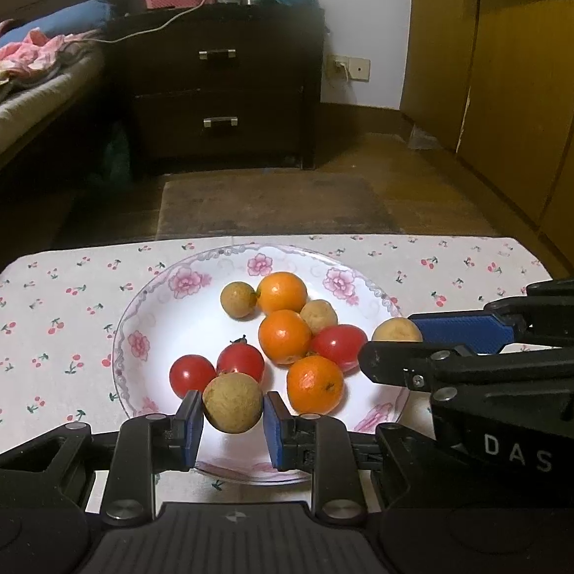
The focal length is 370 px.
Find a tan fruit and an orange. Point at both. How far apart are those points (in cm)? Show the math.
Tan fruit: at (232, 396), depth ≈ 14.3 cm
Orange: at (314, 380), depth ≈ 19.2 cm
Gap across the image ≈ 4.4 cm
Depth gap = 19.2 - 14.3 = 4.9 cm
Distance = √(gap across the image² + depth gap²) = √(4.4² + 4.9²) = 6.6 cm
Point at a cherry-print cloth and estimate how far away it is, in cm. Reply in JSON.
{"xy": [32, 363], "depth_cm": 24.1}
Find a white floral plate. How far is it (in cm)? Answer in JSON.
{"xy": [174, 316], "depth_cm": 25.3}
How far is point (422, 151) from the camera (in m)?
1.100
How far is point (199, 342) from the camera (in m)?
0.245
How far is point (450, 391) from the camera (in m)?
0.085
